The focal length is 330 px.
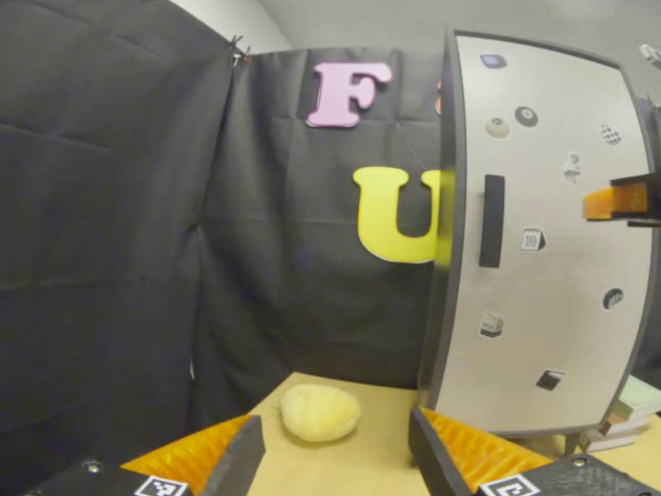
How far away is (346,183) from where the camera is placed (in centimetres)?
107.3

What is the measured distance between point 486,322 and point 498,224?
0.527 feet

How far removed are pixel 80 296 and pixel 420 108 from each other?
130.0 centimetres

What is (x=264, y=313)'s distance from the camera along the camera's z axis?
110.0 centimetres

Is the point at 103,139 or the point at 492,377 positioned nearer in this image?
the point at 492,377

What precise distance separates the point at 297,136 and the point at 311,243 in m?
0.463

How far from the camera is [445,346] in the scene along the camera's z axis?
43.0 centimetres

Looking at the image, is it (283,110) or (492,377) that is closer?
(492,377)

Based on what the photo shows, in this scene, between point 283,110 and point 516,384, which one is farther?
point 283,110

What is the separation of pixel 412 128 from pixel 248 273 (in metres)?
0.825

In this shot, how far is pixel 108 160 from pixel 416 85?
3.613 feet

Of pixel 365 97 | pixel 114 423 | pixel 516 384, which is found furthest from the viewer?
pixel 365 97

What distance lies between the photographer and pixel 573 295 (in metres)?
0.381

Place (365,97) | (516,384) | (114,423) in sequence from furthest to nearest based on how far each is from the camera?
(365,97), (114,423), (516,384)

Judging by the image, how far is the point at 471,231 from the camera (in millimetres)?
426

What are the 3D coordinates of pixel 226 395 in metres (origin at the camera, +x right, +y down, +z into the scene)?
(-0.427, 0.681, 1.138)

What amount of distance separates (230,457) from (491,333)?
1.376 feet

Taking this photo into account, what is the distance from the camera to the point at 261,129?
3.813 feet

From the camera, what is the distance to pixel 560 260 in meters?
0.389

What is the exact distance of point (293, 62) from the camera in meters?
1.165

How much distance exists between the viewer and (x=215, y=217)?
115.7 centimetres

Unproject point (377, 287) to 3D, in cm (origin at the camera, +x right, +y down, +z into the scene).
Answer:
(15.0, 14.1, 100.7)

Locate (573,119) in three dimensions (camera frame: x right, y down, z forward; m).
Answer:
(0.404, -0.250, 0.382)
